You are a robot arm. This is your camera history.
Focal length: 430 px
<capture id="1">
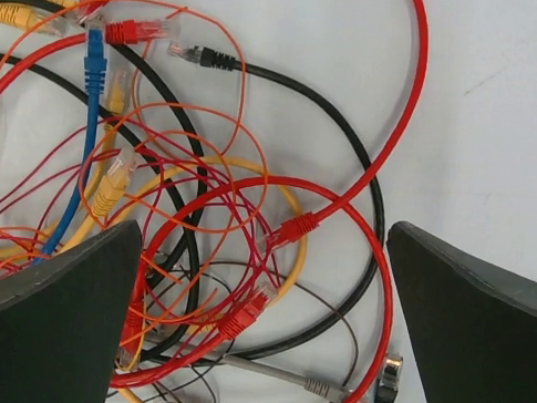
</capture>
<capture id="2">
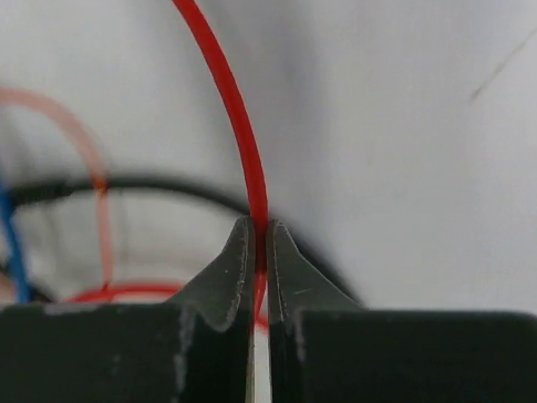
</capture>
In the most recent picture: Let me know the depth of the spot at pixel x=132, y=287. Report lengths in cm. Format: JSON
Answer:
{"answer_cm": 20.1}
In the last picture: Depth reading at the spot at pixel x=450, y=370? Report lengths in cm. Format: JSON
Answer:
{"answer_cm": 3.1}
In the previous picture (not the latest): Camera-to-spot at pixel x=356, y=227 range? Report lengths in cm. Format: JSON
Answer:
{"answer_cm": 29.4}
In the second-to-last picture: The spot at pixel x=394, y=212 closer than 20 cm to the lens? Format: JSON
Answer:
{"answer": false}
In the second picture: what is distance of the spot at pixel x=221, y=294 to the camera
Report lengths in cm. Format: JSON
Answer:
{"answer_cm": 8.5}
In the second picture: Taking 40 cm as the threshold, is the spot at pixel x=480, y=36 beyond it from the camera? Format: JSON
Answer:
{"answer": false}
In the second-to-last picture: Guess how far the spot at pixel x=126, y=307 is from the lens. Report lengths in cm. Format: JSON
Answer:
{"answer_cm": 13.7}
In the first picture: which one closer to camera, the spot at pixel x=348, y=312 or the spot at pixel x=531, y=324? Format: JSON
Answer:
{"answer": "spot at pixel x=531, y=324"}
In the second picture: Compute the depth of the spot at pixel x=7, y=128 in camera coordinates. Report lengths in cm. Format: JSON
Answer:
{"answer_cm": 18.6}
